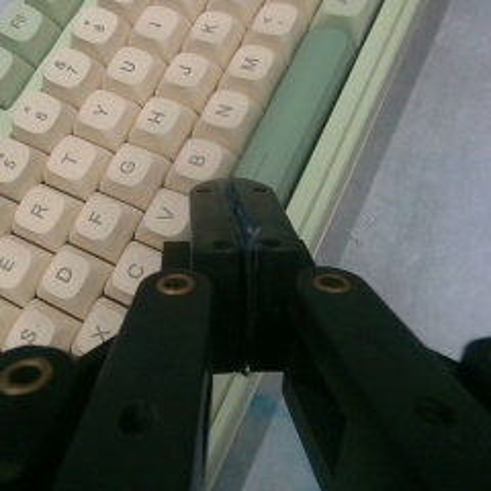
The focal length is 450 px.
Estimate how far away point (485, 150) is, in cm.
14.8
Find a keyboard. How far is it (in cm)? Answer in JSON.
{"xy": [119, 101], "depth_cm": 14.4}
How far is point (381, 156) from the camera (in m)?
0.154
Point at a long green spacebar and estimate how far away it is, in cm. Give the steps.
Pixel: (285, 138)
Opposite edges: (275, 99), (325, 123)
Apparent span = sqrt((325 - 275)**2 + (123 - 99)**2) = 55 px
Physical span ~ 1.7 cm
Depth = focal length * physical span / apparent span = 450 * 1.7 / 55 = 13.9 cm
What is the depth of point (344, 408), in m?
0.062
